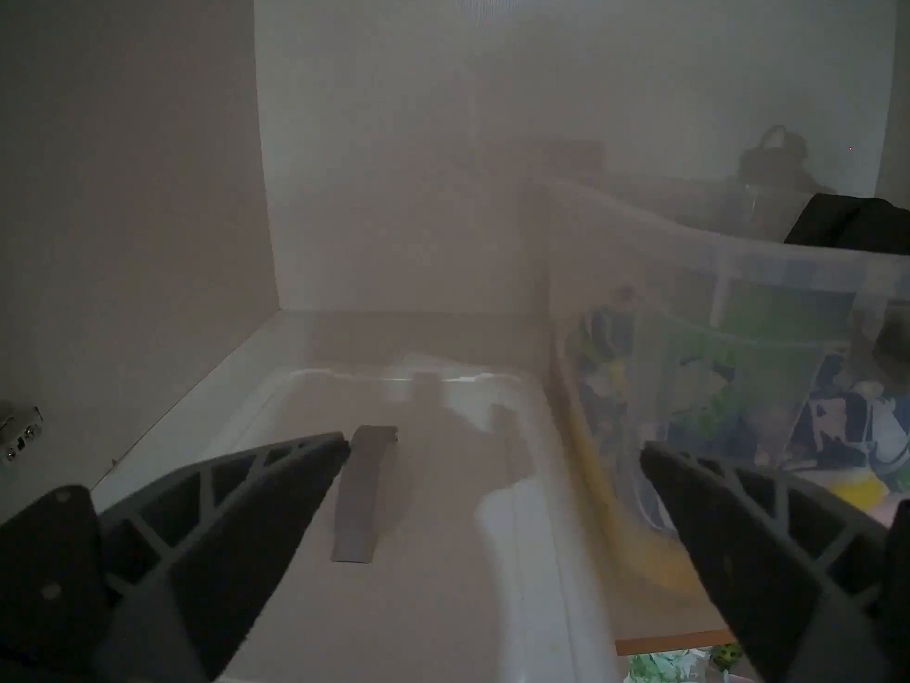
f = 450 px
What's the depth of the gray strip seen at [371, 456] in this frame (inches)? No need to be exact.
12

